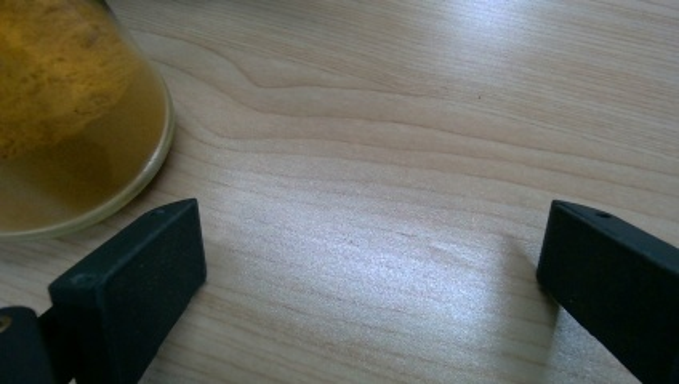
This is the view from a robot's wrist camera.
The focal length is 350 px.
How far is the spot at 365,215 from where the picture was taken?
Approximately 10.5 cm.
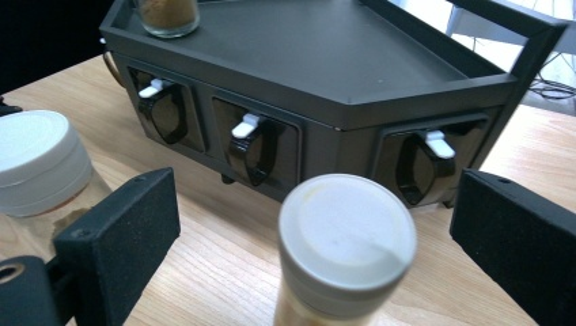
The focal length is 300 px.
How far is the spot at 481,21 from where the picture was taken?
Approximately 153.8 cm.
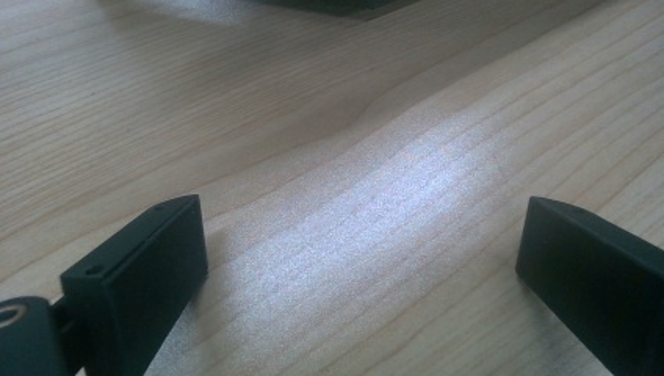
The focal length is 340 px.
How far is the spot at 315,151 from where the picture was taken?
Approximately 13.4 cm.
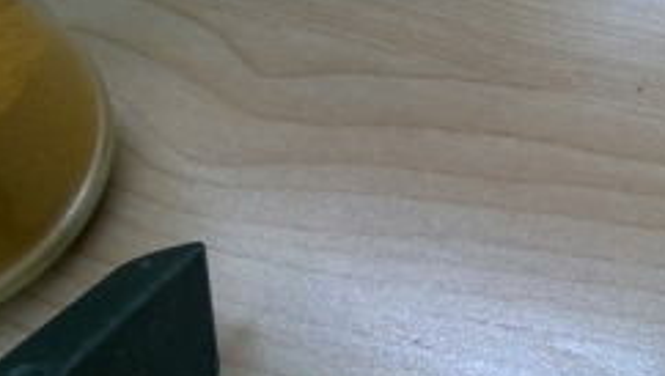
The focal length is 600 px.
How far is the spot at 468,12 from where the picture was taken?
Approximately 14.2 cm.
